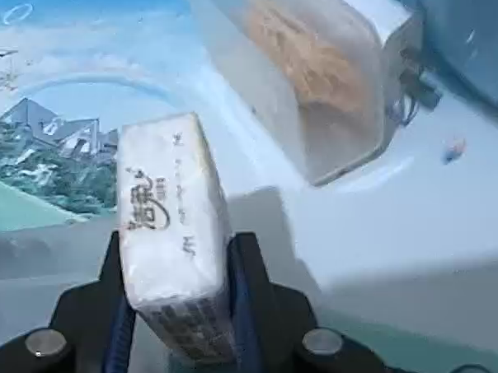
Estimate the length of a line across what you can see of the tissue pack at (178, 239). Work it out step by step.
Real size ≈ 2.1 cm
Edge pixels: (119, 243), (226, 236)
Apparent size = √((226 − 119)² + (243 − 236)²) = 107 px
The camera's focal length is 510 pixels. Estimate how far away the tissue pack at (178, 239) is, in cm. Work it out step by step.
Distance from the camera = focal length × real size / apparent size = 510 × 2.1 / 107 = 10.0 cm
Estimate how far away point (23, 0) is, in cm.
32.4
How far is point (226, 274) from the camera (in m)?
0.095
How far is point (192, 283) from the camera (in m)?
0.091
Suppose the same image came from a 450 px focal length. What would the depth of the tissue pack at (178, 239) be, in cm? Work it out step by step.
Distance from the camera = focal length × real size / apparent size = 450 × 2.1 / 107 = 8.8 cm
